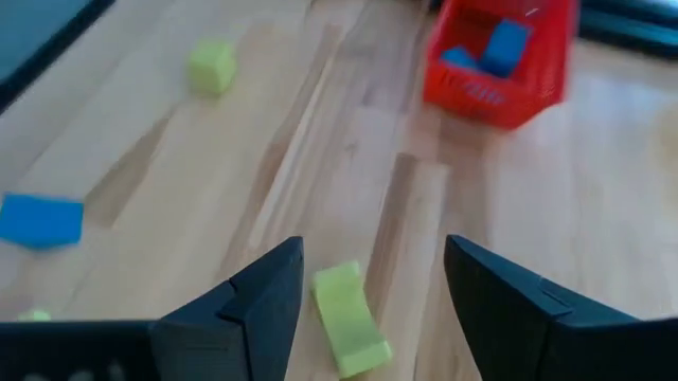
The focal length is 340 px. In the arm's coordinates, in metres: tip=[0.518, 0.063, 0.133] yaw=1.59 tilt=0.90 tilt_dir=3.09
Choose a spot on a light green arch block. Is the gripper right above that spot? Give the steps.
Light green arch block: at (348, 323)
Spot straight below the gripper: (345, 320)
Offset right in the image ≈ 0.001 m
Offset up in the image ≈ -0.001 m
Image right, in the arm's axes = (cos(yaw), sin(yaw)) = (cos(1.59), sin(1.59)) = (-0.019, 1.000)
Image up, in the arm's axes = (-sin(yaw), cos(yaw)) = (-1.000, -0.019)
Move = offset right × image right + offset up × image up = 0.001 × (-0.019, 1.000) + (-0.001) × (-1.000, -0.019) = (0.001, 0.001) m
Target = tip + move = (0.518, 0.063) + (0.001, 0.001) = (0.519, 0.064) m
Distance to move = √(0.001² + 0.001²) = 0.001 m
Lined up (within 0.02 m)? 0.001 < 0.02, so yes
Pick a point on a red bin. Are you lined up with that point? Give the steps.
Red bin: at (492, 97)
Spot straight below the gripper: (345, 320)
Offset right in the image ≈ 0.119 m
Offset up in the image ≈ 0.174 m
Image right, in the arm's axes = (cos(yaw), sin(yaw)) = (cos(1.59), sin(1.59)) = (-0.019, 1.000)
Image up, in the arm's axes = (-sin(yaw), cos(yaw)) = (-1.000, -0.019)
Move = offset right × image right + offset up × image up = 0.119 × (-0.019, 1.000) + 0.174 × (-1.000, -0.019) = (-0.176, 0.116) m
Target = tip + move = (0.518, 0.063) + (-0.176, 0.116) = (0.342, 0.179) m
Distance to move = √((-0.176)² + 0.116²) = 0.211 m
Lined up (within 0.02 m)? 0.211 ≥ 0.02, so no
